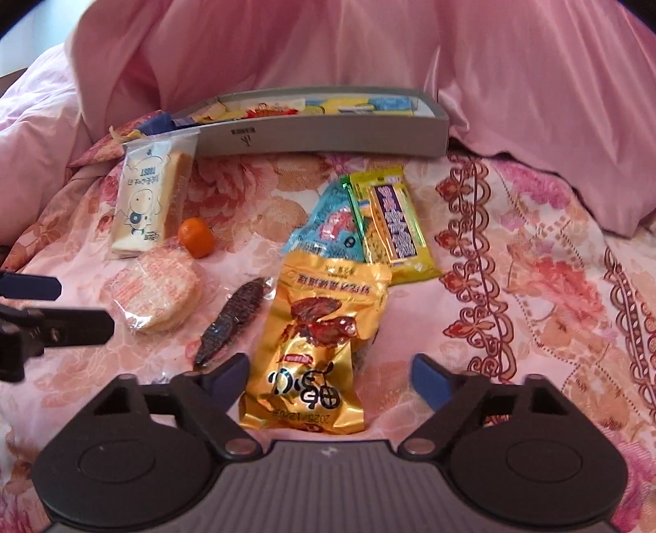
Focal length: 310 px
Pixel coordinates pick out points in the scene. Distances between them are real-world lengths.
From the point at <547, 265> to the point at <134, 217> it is 15.2 inches.
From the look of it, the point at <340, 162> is 10.3 inches from the camera.
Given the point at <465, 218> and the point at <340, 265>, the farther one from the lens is the point at <465, 218>.
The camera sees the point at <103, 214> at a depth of 11.9 inches.
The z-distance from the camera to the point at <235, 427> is 2.5 inches.
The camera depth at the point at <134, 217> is 9.5 inches.
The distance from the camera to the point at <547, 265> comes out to 8.7 inches.
